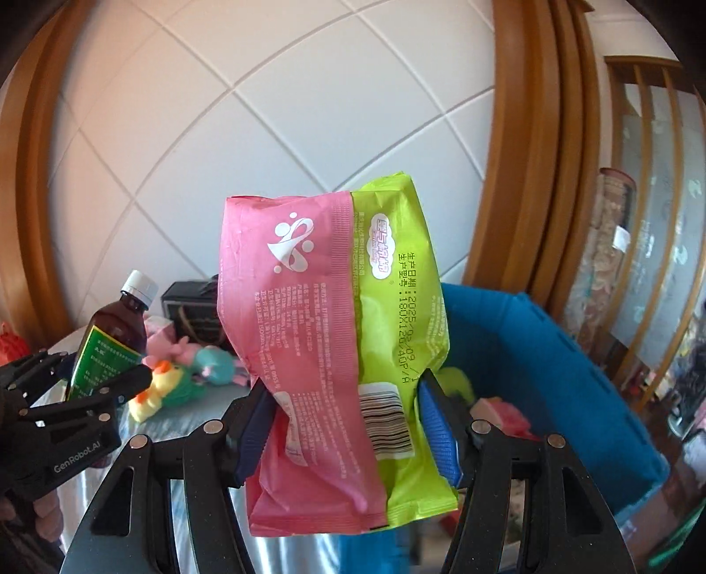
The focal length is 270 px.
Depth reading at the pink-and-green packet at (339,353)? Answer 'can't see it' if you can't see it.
9.4 cm
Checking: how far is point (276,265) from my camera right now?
9.4 cm
